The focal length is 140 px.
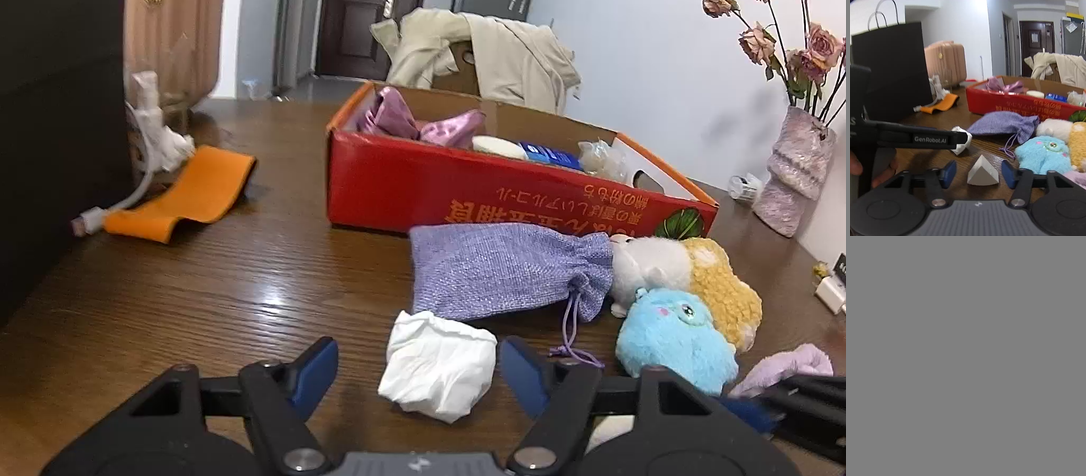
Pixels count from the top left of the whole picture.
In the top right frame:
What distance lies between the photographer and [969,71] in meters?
3.08

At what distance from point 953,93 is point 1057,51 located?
4361mm

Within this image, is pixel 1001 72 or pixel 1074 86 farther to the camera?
pixel 1001 72

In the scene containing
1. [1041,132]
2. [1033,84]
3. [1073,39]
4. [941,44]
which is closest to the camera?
[1041,132]

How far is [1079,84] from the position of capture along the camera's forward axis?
0.74m

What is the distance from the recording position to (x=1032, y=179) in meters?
0.07

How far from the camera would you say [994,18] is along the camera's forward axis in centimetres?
242.3

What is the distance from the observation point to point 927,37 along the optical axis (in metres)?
3.29

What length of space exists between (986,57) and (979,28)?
0.71m

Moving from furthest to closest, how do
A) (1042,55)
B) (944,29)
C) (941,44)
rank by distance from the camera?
1. (944,29)
2. (1042,55)
3. (941,44)

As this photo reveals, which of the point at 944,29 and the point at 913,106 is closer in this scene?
the point at 913,106

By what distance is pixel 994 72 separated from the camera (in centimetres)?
286.6

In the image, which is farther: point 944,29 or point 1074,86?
point 944,29

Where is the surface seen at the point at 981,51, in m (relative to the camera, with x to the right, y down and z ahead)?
(0.261, -1.456, 2.683)

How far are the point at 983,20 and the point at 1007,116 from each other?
9.605ft

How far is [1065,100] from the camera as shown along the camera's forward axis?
1.141 feet

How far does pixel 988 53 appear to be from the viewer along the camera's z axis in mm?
2623

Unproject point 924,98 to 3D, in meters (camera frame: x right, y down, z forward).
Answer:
(-0.162, -0.072, 0.480)

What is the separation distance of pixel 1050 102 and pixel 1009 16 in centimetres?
412.0

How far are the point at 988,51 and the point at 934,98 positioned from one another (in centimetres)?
253.1

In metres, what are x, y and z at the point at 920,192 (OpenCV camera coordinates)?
(-0.067, 0.100, 0.157)

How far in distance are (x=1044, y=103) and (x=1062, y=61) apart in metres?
0.92

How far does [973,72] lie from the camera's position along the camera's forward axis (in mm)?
3041
